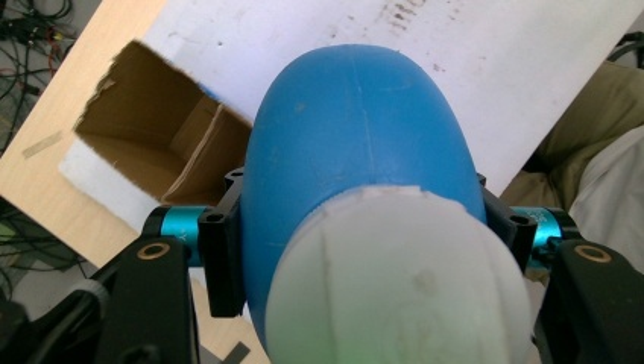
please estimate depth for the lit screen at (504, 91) not in the image
The carton at (152, 143) — depth? about 399 millimeters
distance from camera to the cap at (398, 285)? about 59 millimeters
